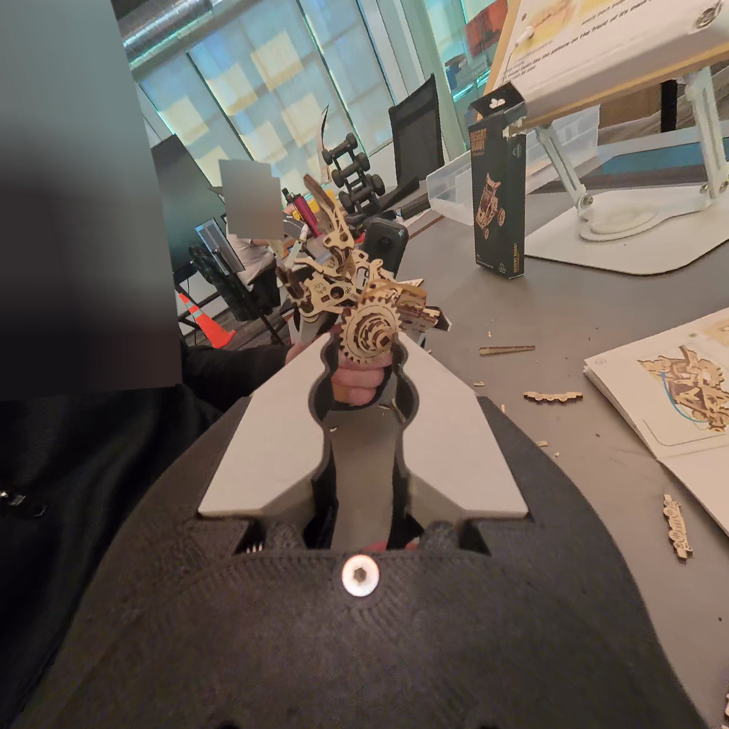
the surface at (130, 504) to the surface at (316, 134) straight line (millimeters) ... 5535
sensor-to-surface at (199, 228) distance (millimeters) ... 1800
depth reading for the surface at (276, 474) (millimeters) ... 70
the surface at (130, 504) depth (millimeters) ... 220
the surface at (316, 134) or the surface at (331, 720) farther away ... surface at (316, 134)
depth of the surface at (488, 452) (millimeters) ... 76
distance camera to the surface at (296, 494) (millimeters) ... 67
